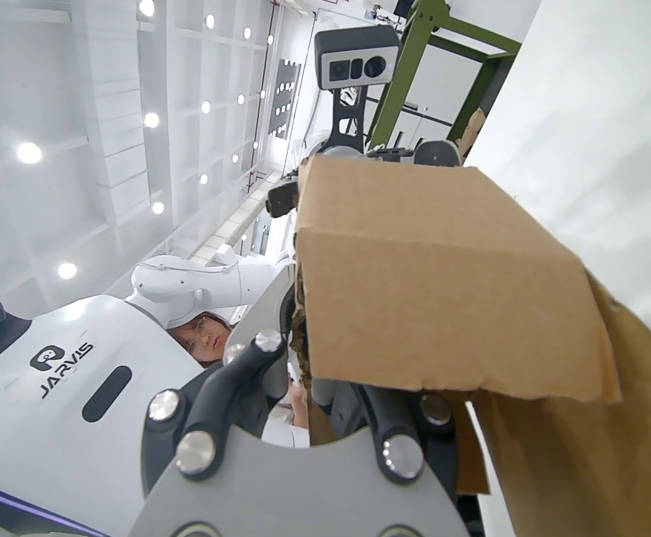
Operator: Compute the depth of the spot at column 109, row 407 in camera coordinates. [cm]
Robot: 30.1 cm
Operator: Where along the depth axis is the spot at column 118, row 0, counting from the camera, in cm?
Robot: 287.0 cm
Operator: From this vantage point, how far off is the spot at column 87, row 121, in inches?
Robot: 126.7 in
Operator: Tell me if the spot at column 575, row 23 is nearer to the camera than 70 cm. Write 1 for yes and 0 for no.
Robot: 1
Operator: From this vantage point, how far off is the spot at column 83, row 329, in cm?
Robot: 33.1 cm
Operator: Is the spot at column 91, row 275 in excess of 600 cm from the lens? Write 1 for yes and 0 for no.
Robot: 0
